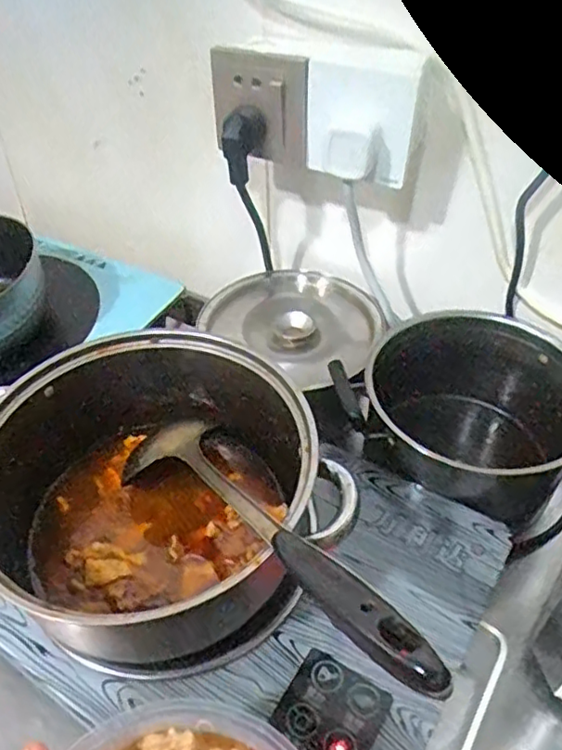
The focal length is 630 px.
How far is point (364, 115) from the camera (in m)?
0.486
